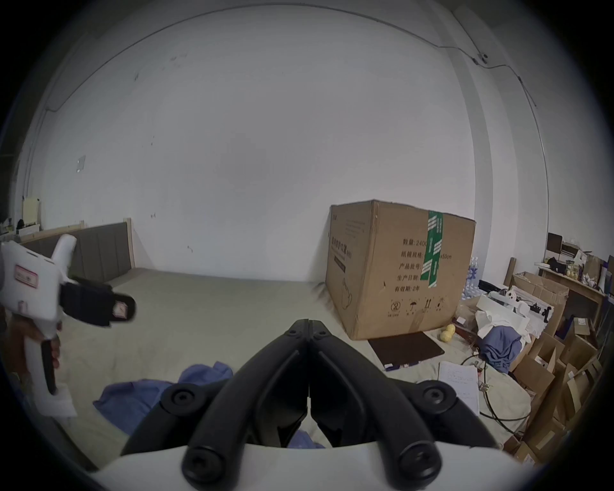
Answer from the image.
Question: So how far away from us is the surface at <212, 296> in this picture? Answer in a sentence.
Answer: The camera is 32.3 inches from the surface at <212, 296>.

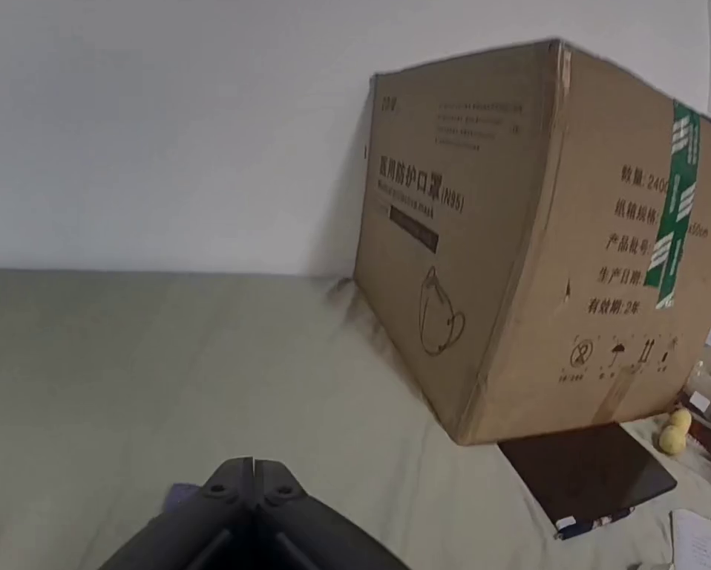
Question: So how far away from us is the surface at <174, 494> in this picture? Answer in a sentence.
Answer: The camera is 14.3 inches from the surface at <174, 494>.

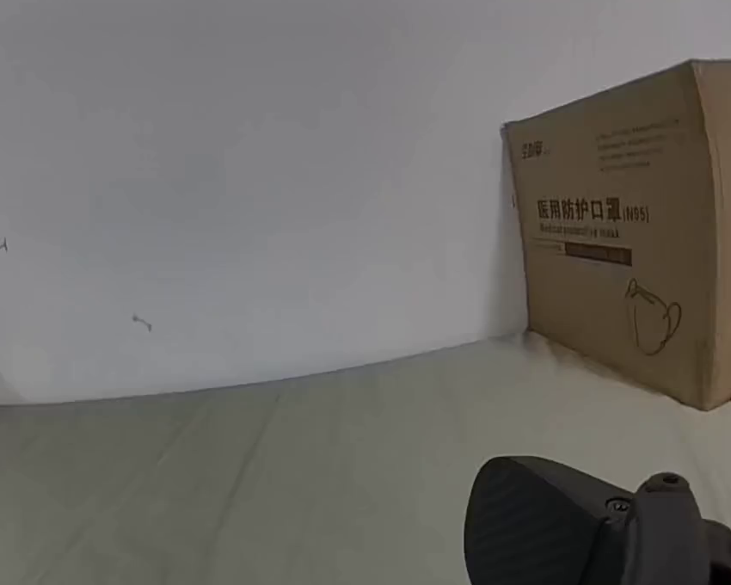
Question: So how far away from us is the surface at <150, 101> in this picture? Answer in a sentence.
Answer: The camera is 37.5 inches from the surface at <150, 101>.

